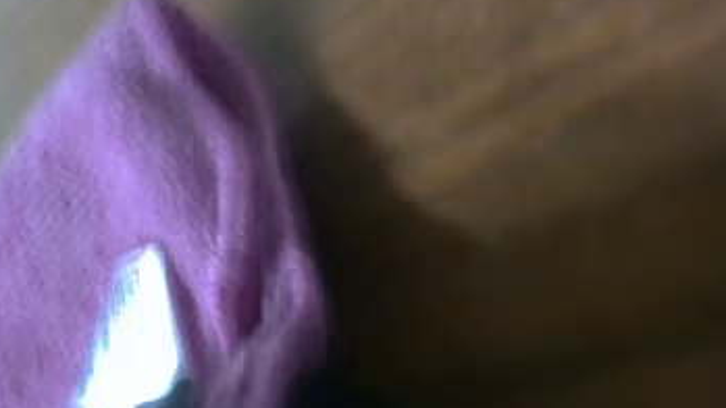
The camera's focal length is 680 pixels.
Q: In terms of distance to the camera, which is greater: pixel (695, 153) or pixel (3, 144)?
A: pixel (3, 144)
Q: Say the depth of pixel (718, 80). Report lengths in inches. Just the number.
A: 2.9
Q: Distance from camera to pixel (136, 325) minus distance to pixel (662, 109): what is it (inches)? Just the number.
A: 1.4
